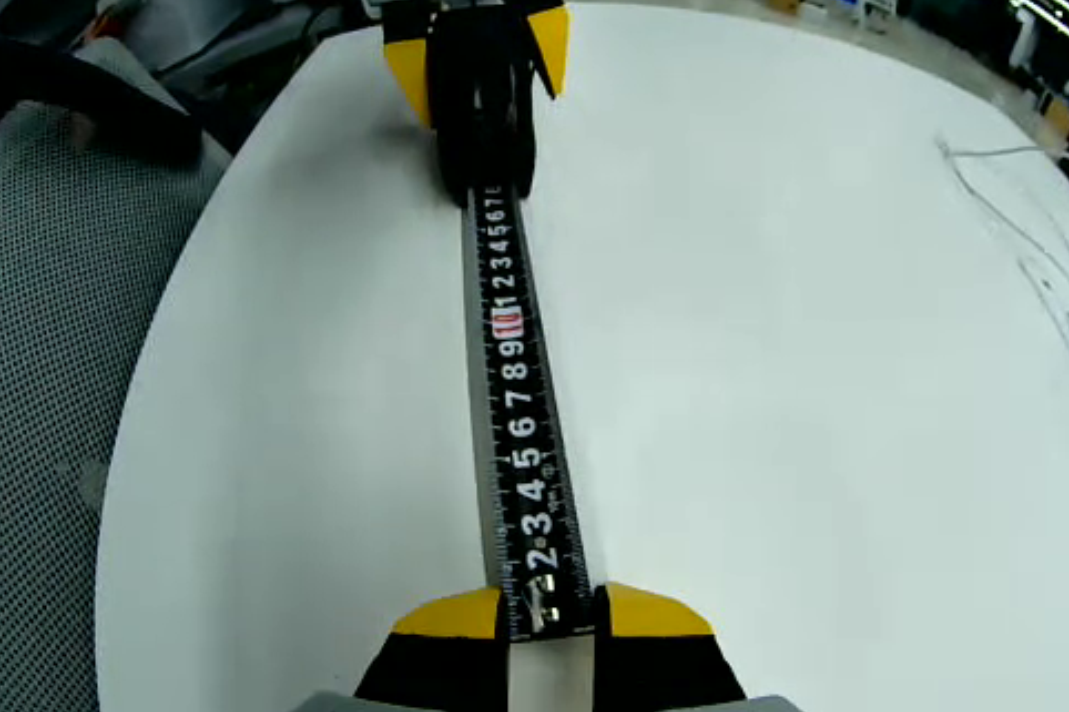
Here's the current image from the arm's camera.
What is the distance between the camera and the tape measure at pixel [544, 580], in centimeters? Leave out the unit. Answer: 11.3
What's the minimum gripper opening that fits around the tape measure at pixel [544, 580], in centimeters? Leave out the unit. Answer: 2.2
